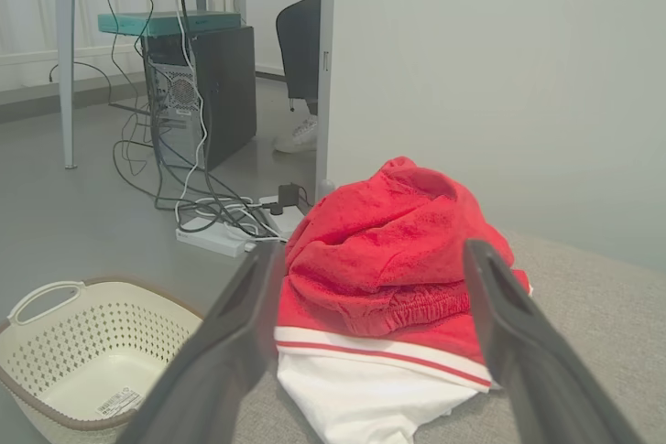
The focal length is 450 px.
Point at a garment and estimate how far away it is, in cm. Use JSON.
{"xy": [382, 364], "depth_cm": 28.9}
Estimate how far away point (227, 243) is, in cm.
113.9
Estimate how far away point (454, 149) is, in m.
0.829
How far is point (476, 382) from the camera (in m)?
0.282
